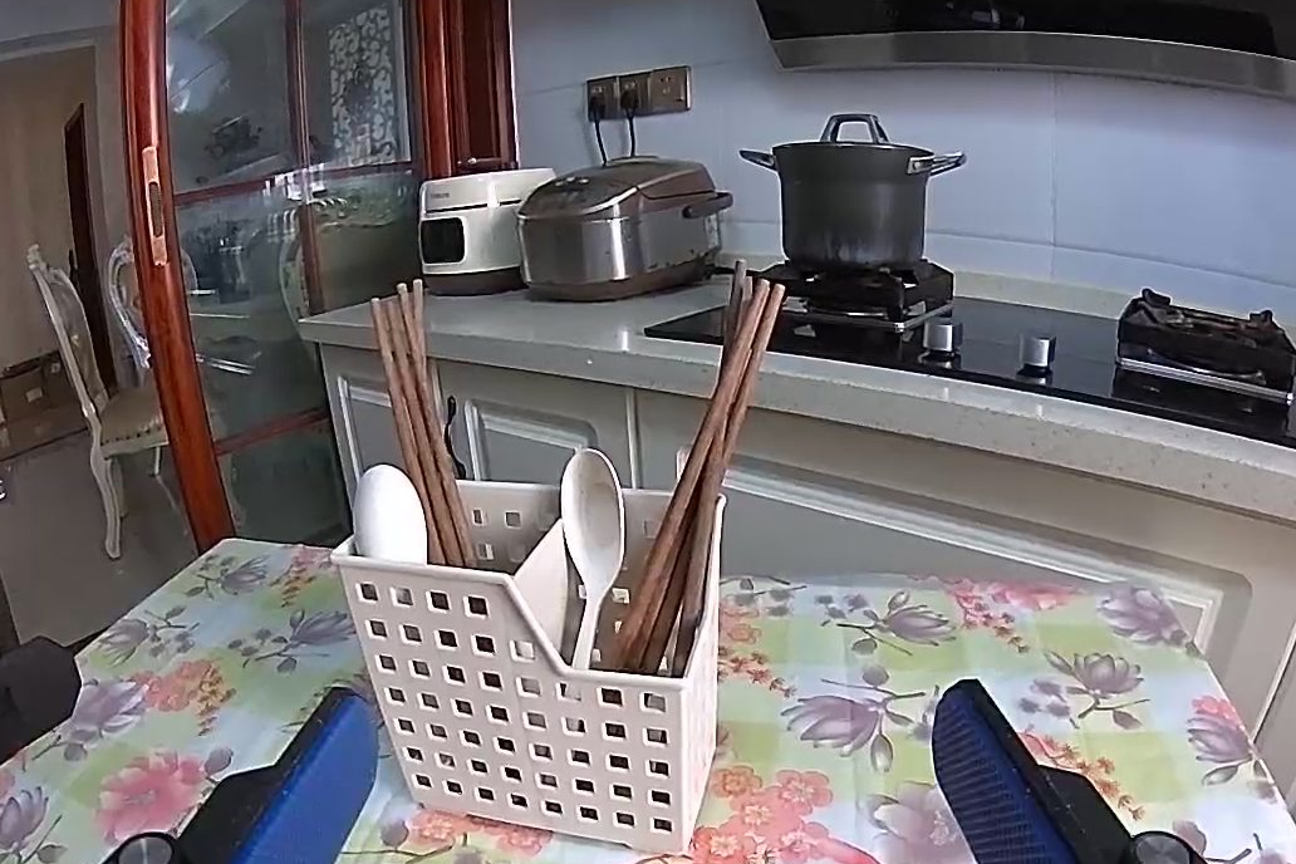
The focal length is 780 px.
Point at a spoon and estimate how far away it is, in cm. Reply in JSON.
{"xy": [593, 505], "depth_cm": 34.7}
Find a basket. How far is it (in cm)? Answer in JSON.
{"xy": [496, 731], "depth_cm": 31.7}
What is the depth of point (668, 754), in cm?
29.9
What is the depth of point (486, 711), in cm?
31.3
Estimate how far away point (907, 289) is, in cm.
87.2
